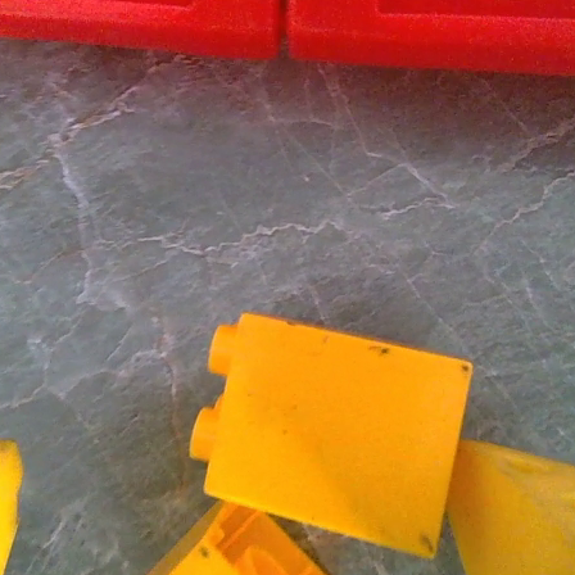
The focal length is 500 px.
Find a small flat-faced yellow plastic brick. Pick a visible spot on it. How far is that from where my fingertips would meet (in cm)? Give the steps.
Where the fingertips would meet: pixel (234, 465), depth: about 9.3 cm
Small flat-faced yellow plastic brick: pixel (331, 431), depth: about 8.2 cm
Forward = object depth - fingertip depth = 8.2 - 9.3 = -1.1 cm
Right of the fingertips: about 1.6 cm
Down from the fingertips: about -1.0 cm
Distance = sqrt(forward^2 + right^2 + down^2) = sqrt((-1.1)^2 + 1.6^2 + (-1.0)^2) = 2.2 cm
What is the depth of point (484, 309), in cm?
10.9
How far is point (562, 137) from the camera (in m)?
0.108
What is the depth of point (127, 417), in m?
0.122
